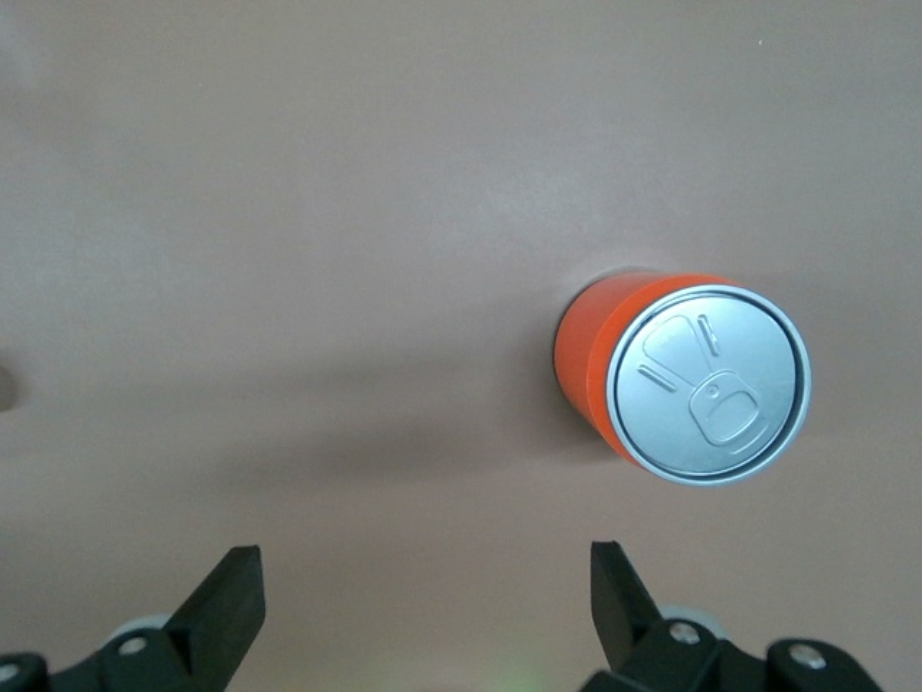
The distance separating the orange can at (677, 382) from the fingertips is 33.1 cm.
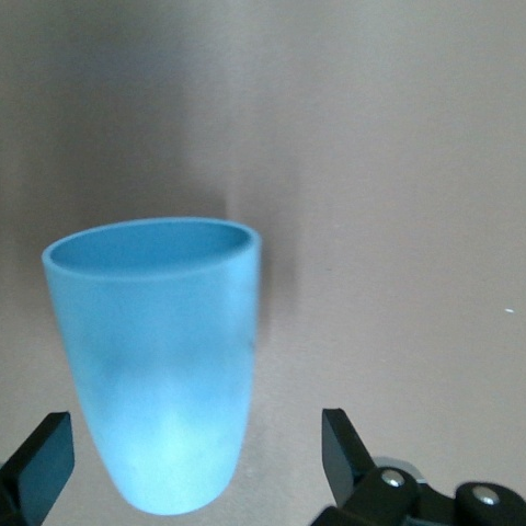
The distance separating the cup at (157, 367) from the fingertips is 4.2 cm.
